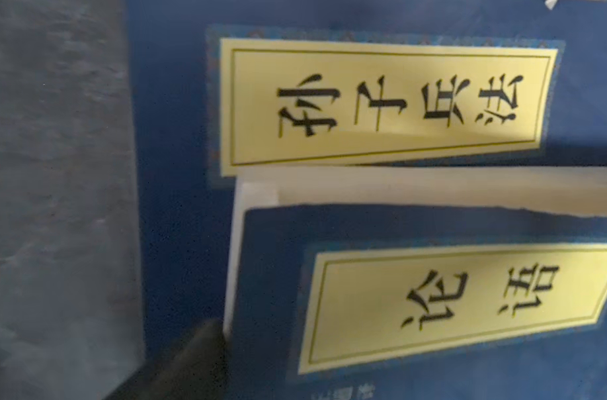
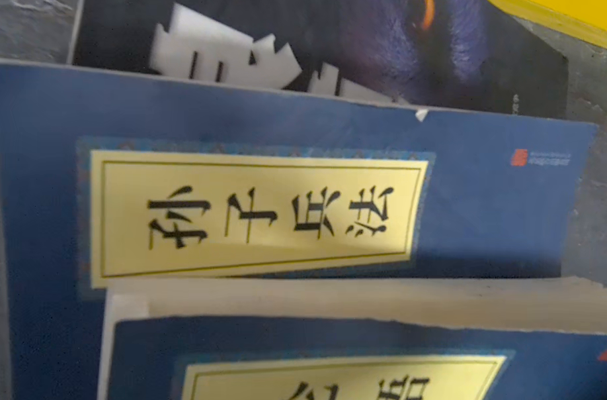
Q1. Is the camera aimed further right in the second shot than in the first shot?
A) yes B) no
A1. A

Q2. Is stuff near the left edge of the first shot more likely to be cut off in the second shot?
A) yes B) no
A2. A

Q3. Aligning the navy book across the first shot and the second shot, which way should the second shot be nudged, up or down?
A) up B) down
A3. A

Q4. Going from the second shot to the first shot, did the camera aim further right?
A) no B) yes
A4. A

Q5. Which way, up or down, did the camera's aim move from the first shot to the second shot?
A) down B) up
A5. B

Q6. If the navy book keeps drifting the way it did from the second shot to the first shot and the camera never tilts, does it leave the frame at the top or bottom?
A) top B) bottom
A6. A

